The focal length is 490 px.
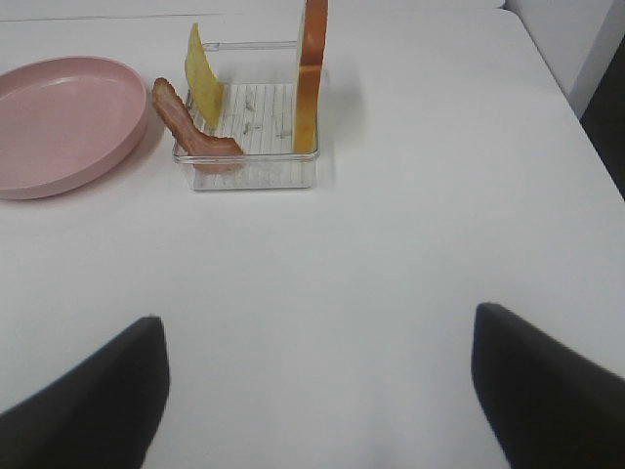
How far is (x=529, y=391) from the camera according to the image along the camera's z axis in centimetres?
9.4

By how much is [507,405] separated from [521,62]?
0.587 meters

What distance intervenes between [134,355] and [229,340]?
28.4 cm

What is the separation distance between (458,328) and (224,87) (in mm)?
378

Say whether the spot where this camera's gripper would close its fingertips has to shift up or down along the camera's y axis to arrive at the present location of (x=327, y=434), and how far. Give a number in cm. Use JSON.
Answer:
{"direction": "down", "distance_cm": 11.4}

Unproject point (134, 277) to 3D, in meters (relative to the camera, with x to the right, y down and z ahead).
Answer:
(-0.150, 0.051, 0.413)

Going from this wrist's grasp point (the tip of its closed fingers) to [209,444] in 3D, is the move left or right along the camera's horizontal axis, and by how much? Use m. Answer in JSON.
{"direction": "left", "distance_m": 0.069}

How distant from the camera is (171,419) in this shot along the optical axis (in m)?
0.338

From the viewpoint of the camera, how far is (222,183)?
46.7cm

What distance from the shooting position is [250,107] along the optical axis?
1.817ft

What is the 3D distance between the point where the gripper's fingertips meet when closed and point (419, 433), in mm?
247

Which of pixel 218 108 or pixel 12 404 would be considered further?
pixel 218 108

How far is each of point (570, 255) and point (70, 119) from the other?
0.518 metres

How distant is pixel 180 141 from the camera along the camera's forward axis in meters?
0.447

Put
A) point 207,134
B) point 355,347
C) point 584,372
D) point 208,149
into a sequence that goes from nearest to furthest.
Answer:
point 584,372 < point 355,347 < point 208,149 < point 207,134

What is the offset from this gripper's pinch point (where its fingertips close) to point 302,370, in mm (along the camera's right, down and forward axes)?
(-8, 81, 236)

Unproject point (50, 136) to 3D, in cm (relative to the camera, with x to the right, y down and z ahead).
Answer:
(-27.9, -8.5, 52.3)

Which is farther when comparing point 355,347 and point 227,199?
point 227,199

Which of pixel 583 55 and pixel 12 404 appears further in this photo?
pixel 583 55

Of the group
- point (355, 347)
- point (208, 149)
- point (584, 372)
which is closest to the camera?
point (584, 372)

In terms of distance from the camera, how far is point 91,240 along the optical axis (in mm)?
439

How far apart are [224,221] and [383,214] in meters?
0.147

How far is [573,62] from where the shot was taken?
556 millimetres

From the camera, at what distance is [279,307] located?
39.1cm

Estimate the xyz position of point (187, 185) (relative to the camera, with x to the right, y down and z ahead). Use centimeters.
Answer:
(-12.3, -3.1, 48.0)

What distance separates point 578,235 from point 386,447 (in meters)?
0.252

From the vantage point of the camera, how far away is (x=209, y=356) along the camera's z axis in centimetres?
36.7
